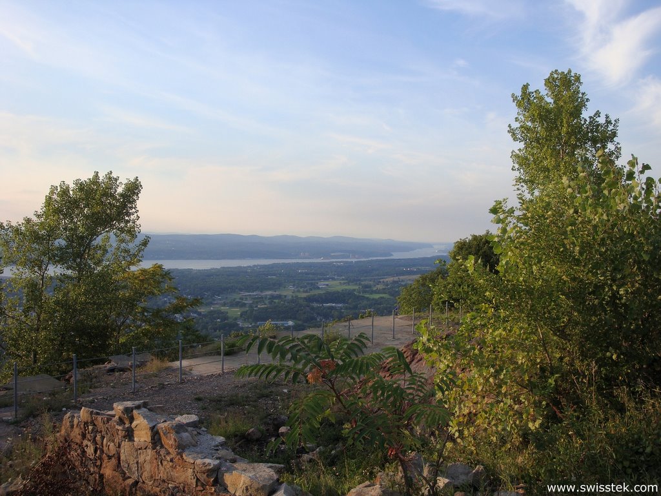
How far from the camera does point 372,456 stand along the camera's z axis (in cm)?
771

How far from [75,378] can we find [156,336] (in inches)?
476

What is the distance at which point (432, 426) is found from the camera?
4.70m

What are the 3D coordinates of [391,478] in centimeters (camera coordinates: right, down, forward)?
(69, 262, 536)

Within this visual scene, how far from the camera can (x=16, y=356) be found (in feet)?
65.8

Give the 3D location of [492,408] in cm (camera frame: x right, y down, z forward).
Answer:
(202, 200, 586)

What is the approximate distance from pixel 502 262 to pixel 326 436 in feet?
17.5

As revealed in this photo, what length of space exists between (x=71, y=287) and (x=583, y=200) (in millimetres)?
21677

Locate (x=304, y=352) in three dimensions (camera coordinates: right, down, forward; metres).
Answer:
(-0.27, 1.09, 4.88)

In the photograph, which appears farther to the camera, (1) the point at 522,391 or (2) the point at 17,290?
(2) the point at 17,290

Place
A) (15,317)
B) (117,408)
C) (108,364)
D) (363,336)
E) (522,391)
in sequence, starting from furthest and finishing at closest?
(15,317), (108,364), (117,408), (522,391), (363,336)

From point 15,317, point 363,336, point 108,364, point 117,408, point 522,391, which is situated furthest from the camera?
point 15,317

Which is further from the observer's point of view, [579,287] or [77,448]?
[77,448]

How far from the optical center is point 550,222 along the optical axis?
20.9 ft

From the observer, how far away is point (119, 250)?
26.3m

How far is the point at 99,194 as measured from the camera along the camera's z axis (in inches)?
983

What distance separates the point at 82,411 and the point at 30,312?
15558 mm

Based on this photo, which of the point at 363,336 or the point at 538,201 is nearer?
the point at 363,336

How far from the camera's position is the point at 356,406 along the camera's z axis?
498cm

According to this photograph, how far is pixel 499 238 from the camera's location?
21.7 ft

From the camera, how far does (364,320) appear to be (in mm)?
32531

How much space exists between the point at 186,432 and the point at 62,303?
16339 mm

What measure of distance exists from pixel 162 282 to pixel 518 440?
23.1 metres
